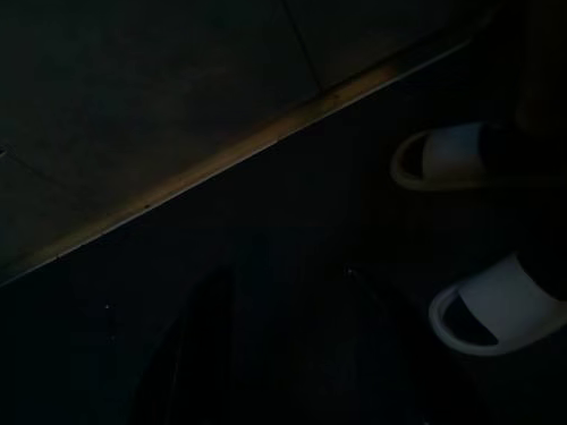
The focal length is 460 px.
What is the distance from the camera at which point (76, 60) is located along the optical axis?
564 mm

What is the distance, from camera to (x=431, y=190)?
68.8 centimetres

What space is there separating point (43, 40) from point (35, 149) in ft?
0.625

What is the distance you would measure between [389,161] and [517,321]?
0.300 m

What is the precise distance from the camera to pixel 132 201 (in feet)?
2.751

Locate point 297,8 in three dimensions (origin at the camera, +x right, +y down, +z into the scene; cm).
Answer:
(1.9, -27.1, 60.5)

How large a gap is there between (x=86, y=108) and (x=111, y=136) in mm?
67

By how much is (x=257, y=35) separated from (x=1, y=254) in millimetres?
635

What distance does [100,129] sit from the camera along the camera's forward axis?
668 millimetres

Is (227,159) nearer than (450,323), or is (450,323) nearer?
(450,323)

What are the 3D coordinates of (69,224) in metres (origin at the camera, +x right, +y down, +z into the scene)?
(-0.402, 0.023, 0.833)

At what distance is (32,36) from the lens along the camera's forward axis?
521 millimetres

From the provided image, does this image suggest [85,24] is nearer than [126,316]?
Yes

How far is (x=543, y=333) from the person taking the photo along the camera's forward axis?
562 millimetres

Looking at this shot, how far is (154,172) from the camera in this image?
0.791 m

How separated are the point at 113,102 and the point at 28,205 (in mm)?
268

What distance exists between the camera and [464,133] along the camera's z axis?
2.242 ft

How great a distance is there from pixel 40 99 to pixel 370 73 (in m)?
0.517

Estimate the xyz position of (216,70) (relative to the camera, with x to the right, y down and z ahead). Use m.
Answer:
(-0.095, -0.203, 0.645)

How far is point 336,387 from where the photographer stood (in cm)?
64.0

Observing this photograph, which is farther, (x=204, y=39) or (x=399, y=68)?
(x=399, y=68)
